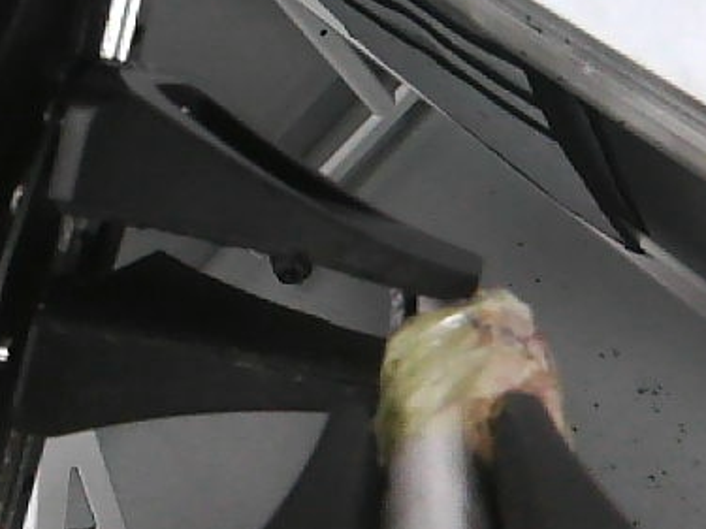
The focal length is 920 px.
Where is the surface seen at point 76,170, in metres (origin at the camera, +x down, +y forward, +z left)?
(-0.016, 0.159, 0.046)

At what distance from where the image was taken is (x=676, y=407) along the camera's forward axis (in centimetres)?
107.7

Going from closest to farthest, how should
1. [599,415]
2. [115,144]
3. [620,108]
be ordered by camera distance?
[115,144] → [620,108] → [599,415]

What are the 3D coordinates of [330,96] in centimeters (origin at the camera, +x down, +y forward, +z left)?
(-25.2, 138.3, 3.4)

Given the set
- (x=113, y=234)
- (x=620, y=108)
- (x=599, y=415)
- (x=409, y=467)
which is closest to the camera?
(x=409, y=467)

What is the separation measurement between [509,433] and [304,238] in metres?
0.07

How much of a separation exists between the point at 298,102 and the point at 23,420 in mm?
1209

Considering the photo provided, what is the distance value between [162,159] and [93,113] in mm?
13

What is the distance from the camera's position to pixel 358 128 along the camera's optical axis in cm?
142.9

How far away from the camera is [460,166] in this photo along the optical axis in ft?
4.53

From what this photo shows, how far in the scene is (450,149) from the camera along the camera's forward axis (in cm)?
140.1

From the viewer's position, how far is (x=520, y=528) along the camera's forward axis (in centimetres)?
8.4

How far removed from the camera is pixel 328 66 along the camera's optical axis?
1336 mm

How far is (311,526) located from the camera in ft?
0.28

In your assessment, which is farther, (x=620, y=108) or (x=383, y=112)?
(x=383, y=112)

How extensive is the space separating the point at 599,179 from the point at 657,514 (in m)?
0.58

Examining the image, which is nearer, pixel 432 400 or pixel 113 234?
pixel 432 400

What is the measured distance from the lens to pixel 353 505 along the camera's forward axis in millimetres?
89

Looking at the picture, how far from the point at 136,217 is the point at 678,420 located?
1.02 m

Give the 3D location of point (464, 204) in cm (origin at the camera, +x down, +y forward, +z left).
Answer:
(-8.9, 135.0, -16.4)

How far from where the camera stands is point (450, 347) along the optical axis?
11.8 centimetres

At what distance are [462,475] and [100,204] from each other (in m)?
0.09

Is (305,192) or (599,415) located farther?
(599,415)
